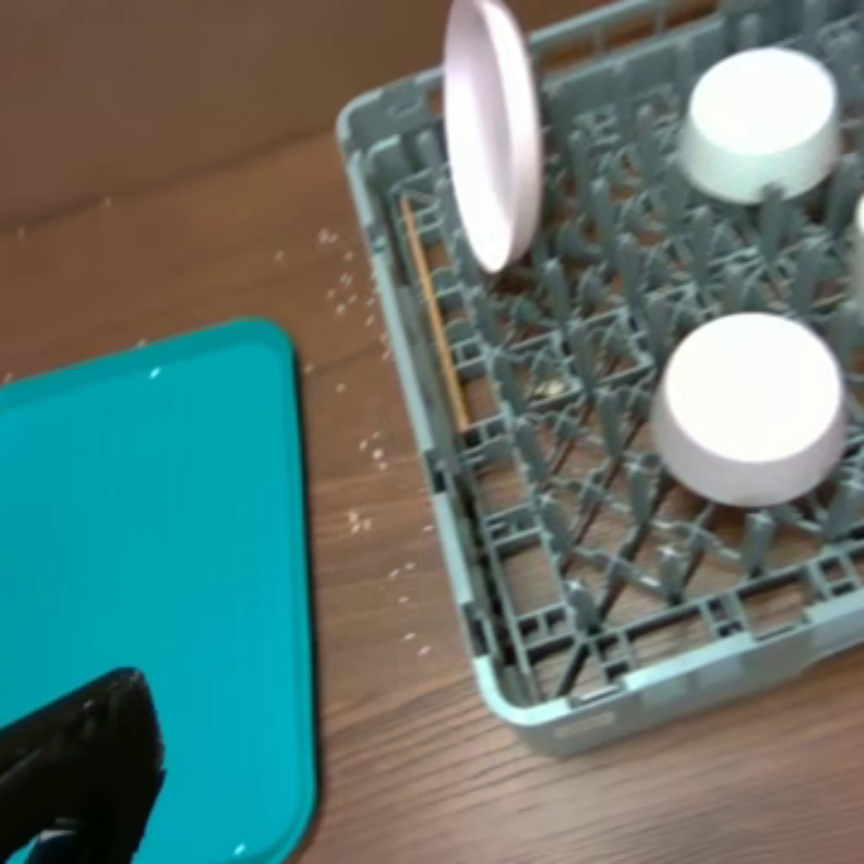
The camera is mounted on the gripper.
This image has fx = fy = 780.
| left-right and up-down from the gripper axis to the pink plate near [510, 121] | left: 1.3 centimeters, up: 4.6 centimeters |
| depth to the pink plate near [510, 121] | 46.0 centimeters |
